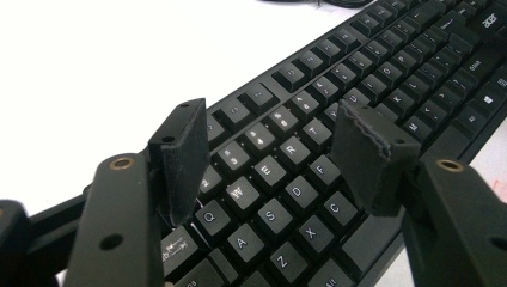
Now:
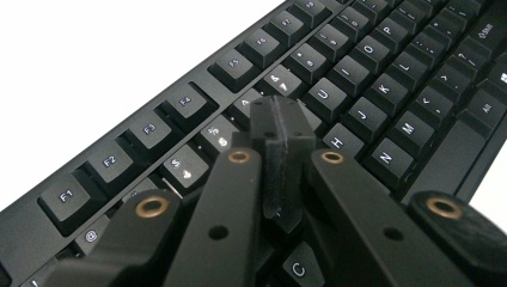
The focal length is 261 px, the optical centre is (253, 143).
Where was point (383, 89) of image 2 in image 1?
[396, 99]
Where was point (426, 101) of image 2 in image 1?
[427, 109]
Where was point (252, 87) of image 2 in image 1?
[304, 90]
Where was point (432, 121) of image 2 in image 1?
[431, 124]
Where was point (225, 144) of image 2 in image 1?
[285, 124]
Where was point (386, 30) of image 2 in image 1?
[400, 59]
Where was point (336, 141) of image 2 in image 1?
hidden
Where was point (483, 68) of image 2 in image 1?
[471, 91]
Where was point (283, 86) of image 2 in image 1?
[326, 91]
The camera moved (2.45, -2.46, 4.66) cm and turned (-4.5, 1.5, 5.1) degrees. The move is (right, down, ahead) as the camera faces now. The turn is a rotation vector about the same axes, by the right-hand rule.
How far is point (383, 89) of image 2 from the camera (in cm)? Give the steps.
In image 1: (396, 99)
Lens distortion: small
Corrected for the turn = (396, 99) rotated by (4.5, -1.5, -5.1) degrees = (384, 66)
Disparity in y = 66 − 89 = -23 px
Pixels from centre = 66 − 143 = -77 px
Depth = (focal length × move down − pixels from centre × move ahead) ÷ disparity = (261 × (-2.46) − (-77) × 4.66) ÷ (-23) = (-642.06 − (-358.82)) ÷ (-23) = -283.24 ÷ (-23) = 12.3 cm
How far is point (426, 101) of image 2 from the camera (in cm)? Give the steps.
In image 1: (427, 109)
Lens distortion: small
Corrected for the turn = (427, 109) rotated by (4.5, -1.5, -5.1) degrees = (415, 74)
Disparity in y = 74 − 101 = -27 px
Pixels from centre = 74 − 143 = -69 px
Depth = (focal length × move down − pixels from centre × move ahead) ÷ disparity = (261 × (-2.46) − (-69) × 4.66) ÷ (-27) = (-642.06 − (-321.54)) ÷ (-27) = -320.52 ÷ (-27) = 11.9 cm
